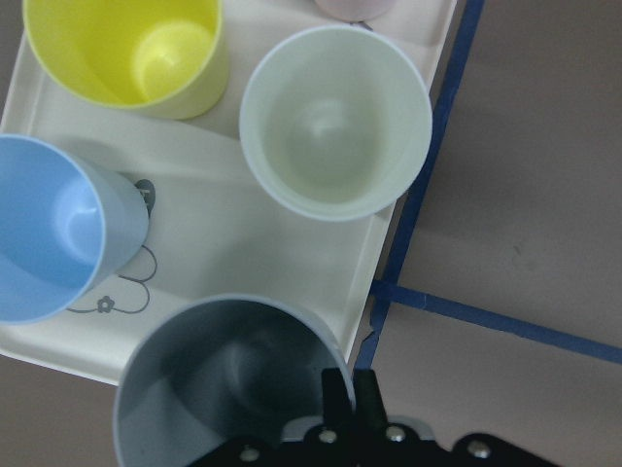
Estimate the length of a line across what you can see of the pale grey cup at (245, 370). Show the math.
Real size: about 7.2 cm
Endpoints: (116, 399), (339, 349)
Size in the image = sqrt((339 - 116)^2 + (399 - 349)^2) = 229 px
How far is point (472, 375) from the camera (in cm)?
27.5
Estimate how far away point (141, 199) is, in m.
0.25
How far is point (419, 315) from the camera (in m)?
0.27
